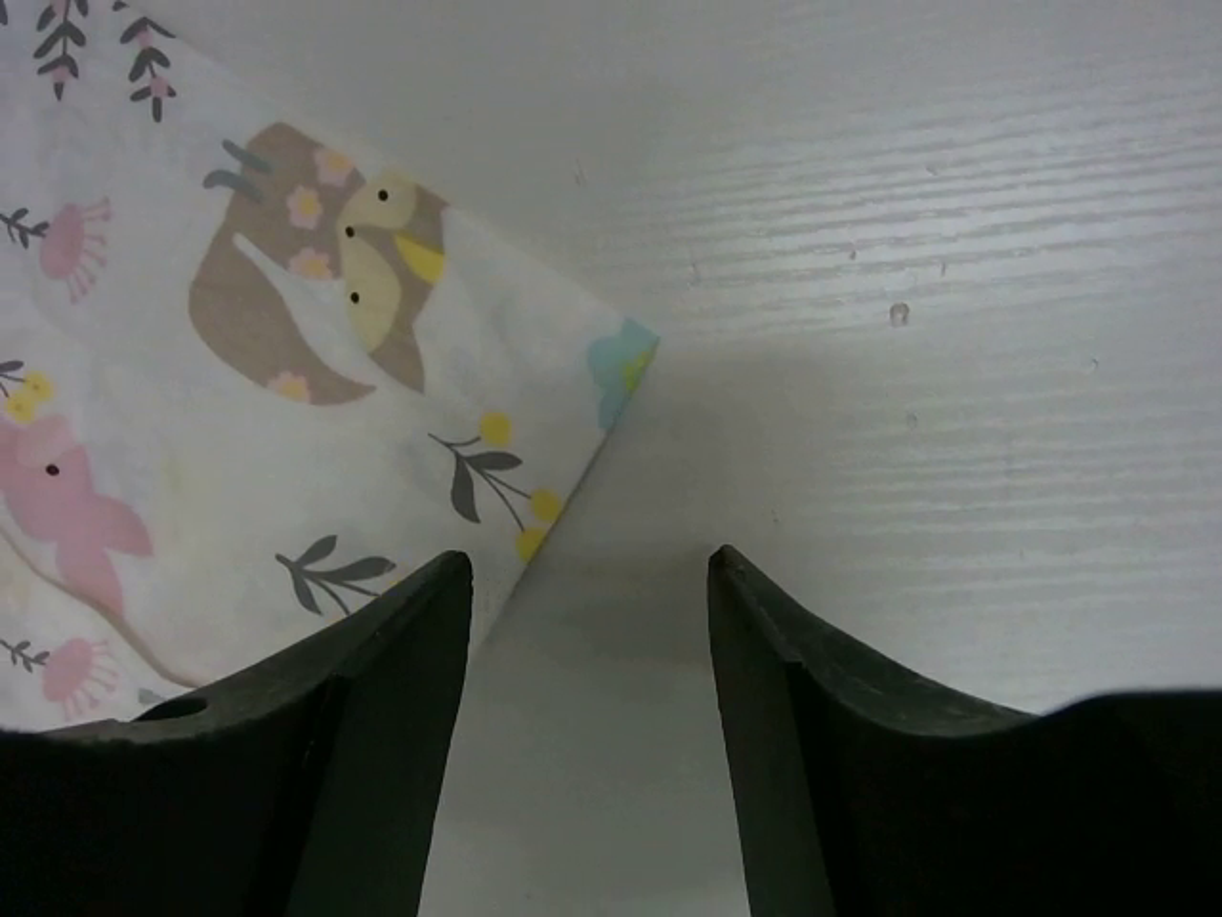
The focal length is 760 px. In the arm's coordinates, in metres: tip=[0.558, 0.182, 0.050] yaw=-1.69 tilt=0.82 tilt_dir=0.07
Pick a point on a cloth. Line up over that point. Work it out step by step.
Cloth: at (291, 381)
Spot straight below the gripper: (598, 553)
Offset right in the image ≈ -0.068 m
Offset up in the image ≈ 0.037 m
Image right, in the arm's axes = (cos(yaw), sin(yaw)) = (cos(-1.69), sin(-1.69)) = (-0.119, -0.993)
Image up, in the arm's axes = (-sin(yaw), cos(yaw)) = (0.993, -0.119)
Move = offset right × image right + offset up × image up = -0.068 × (-0.119, -0.993) + 0.037 × (0.993, -0.119) = (0.045, 0.063) m
Goal = tip + move = (0.558, 0.182) + (0.045, 0.063) = (0.603, 0.245) m
Length of the move = √(0.045² + 0.063²) = 0.077 m
Lined up to begin with (within 0.02 m)? 0.077 ≥ 0.02, so no
